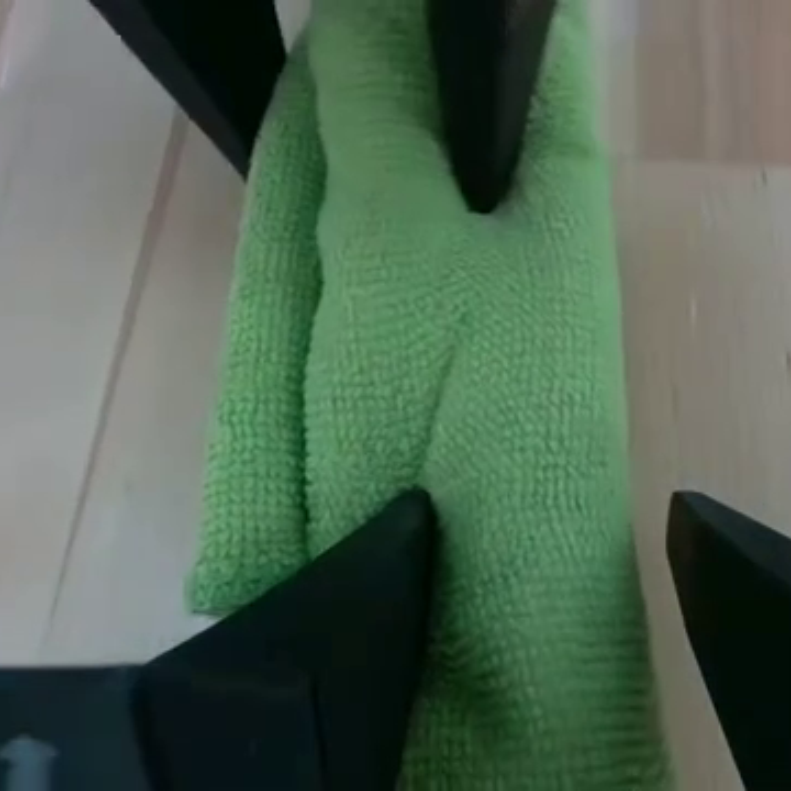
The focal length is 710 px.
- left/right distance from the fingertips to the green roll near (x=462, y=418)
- Approximately 1.2 centimeters to the left.
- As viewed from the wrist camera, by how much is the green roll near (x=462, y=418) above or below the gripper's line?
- Go 1.9 centimeters up.
